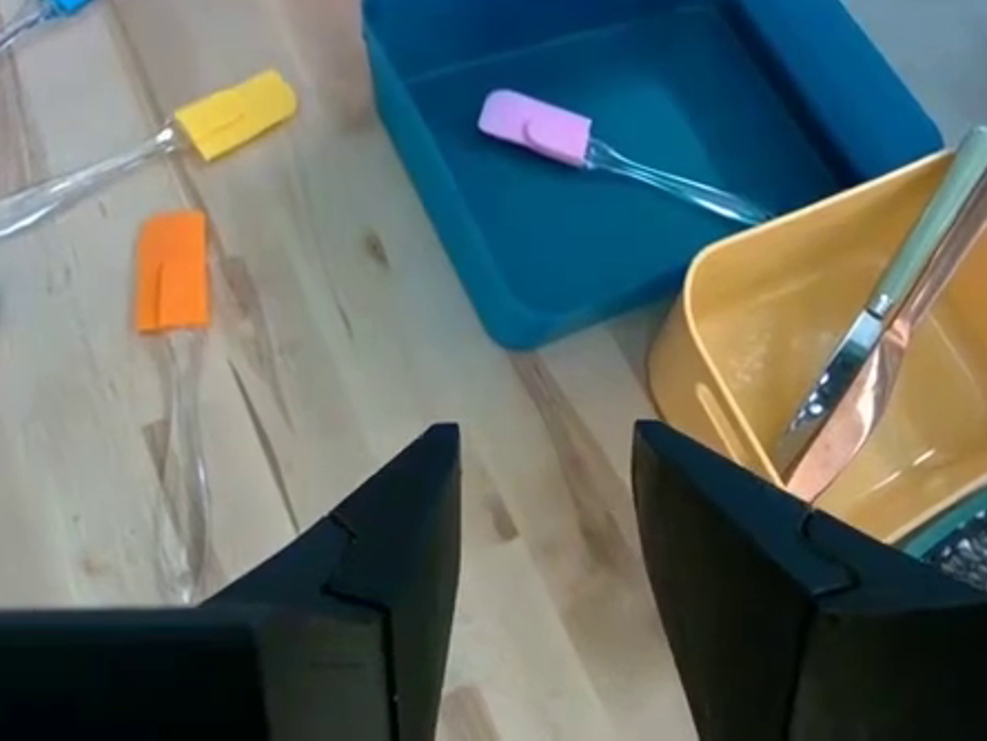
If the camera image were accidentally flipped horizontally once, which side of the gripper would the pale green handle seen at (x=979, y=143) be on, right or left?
left
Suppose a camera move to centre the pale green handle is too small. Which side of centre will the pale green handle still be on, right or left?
right
